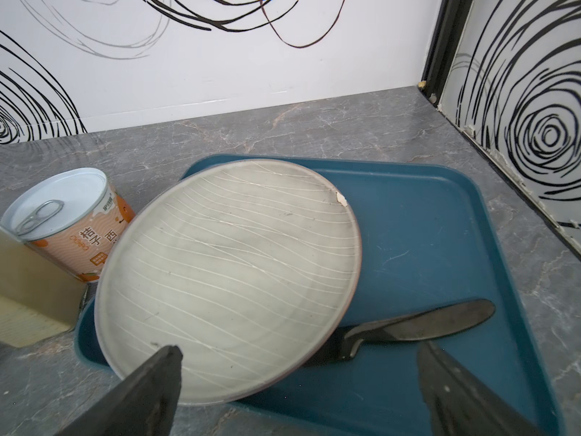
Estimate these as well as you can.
Estimate the camera's range to the spot at pixel (326, 347). Measure in m. Round it. Answer in JSON.

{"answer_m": 0.16}

I'd like the distance from the camera to the spot at pixel (145, 209). Measure in m. Round it. Answer in JSON.

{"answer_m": 0.24}

At what distance from the camera does the spot at pixel (241, 189) appear? Measure in m. Round it. Answer in JSON.

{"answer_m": 0.26}

Compute the depth of the spot at pixel (539, 157) in camera coordinates. Measure in m. Round it. Answer in JSON.

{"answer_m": 0.26}

